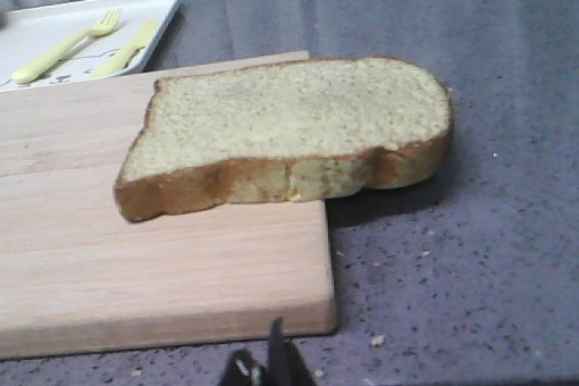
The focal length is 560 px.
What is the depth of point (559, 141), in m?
0.261
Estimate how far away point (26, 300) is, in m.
0.199
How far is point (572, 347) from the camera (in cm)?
16.6
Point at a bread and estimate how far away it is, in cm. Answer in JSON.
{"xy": [286, 125], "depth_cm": 24.3}
